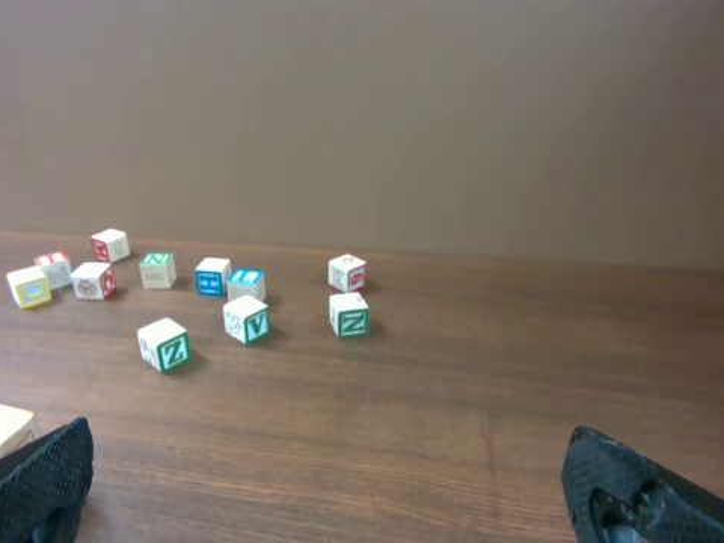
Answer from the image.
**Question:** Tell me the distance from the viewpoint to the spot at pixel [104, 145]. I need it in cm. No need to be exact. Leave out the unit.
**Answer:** 60

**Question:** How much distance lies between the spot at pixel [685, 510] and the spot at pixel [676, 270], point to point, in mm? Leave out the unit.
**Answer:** 651

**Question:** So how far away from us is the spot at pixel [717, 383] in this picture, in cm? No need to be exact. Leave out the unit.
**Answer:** 43

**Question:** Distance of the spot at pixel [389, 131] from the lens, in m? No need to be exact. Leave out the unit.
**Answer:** 0.57

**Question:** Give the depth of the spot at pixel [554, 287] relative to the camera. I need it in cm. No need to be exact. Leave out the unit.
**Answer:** 57

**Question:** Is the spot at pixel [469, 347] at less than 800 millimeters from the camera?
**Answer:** yes

